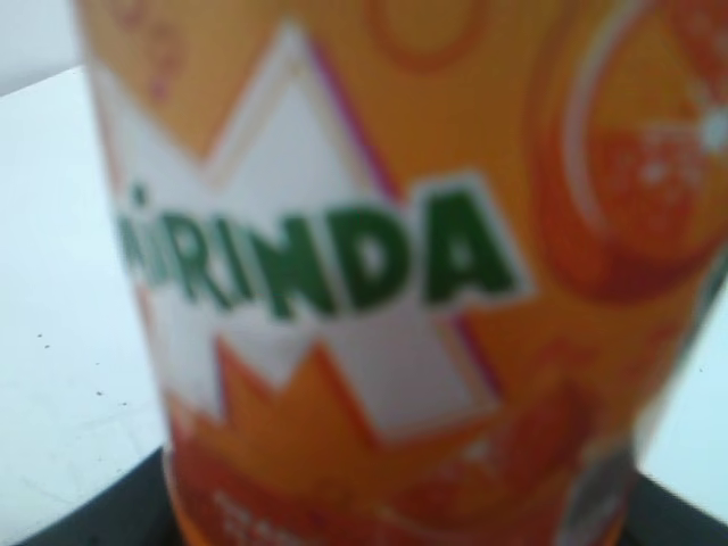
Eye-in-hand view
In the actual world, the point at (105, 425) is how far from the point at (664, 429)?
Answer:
21.4 cm
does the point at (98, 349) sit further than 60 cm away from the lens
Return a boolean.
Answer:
false
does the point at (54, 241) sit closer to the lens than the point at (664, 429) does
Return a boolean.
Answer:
false
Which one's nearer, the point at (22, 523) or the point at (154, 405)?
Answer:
the point at (22, 523)
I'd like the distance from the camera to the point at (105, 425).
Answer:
20.9 cm
